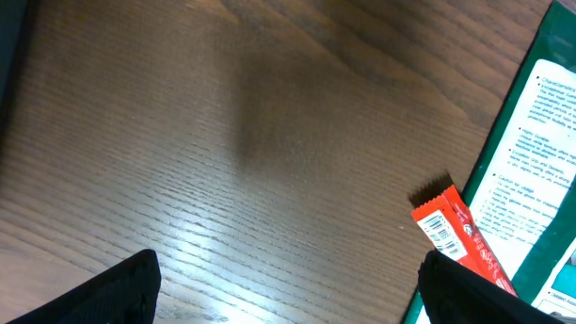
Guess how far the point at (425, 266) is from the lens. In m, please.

Approximately 0.092 m.

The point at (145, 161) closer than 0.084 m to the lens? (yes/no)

no

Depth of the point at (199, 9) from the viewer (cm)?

Its depth is about 18.3 cm.

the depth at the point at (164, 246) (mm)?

It's roughly 198 mm from the lens.

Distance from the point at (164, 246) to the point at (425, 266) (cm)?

16.4 cm

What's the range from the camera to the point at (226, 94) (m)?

About 0.190 m from the camera.

